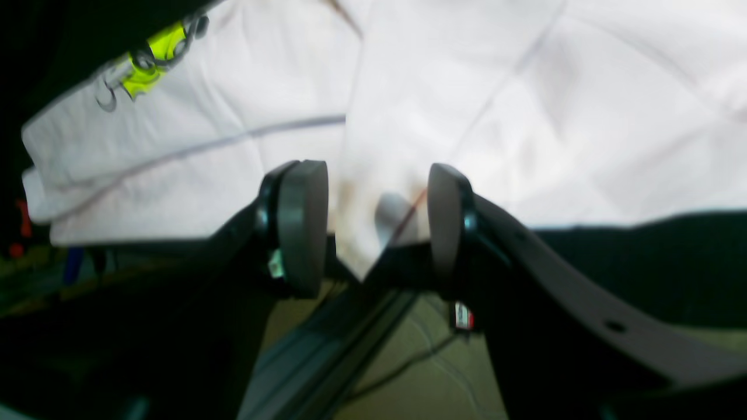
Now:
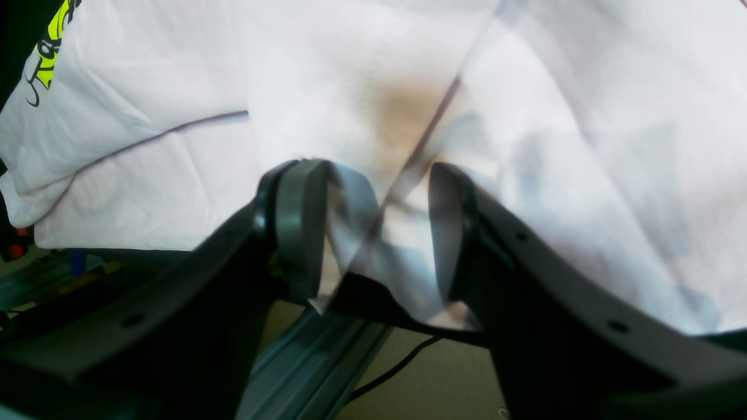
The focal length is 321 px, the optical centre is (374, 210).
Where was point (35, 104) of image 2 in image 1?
[110, 109]
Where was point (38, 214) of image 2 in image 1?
[66, 210]
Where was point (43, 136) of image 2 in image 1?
[111, 136]
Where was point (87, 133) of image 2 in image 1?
[169, 133]
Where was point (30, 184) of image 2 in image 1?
[76, 178]
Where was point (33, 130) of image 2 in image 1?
[98, 131]
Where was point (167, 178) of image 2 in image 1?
[232, 174]
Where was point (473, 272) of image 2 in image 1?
on the gripper
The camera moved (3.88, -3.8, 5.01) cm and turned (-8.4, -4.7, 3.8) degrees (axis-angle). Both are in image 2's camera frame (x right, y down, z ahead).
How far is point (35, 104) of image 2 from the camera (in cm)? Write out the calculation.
Same point in image 1: (110, 109)
Lens distortion: too large to triangulate
Estimated depth ≈ 24.7 cm
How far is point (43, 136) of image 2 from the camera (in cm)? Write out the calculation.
Same point in image 1: (111, 136)
Lens distortion: small
With the camera's turn undone = (111, 136) rotated by (8.4, 4.7, -3.8) degrees = (137, 107)
Shift in x = 137 − 43 = 94 px
Pixels from centre = 137 − 374 = -237 px
Depth = (focal length × move right − pixels from centre × move ahead) ÷ shift = (321 × 3.88 − (-237) × 5.01) ÷ 94 = (1245.48 − (-1187.37)) ÷ 94 = 2432.85 ÷ 94 = 25.9 cm
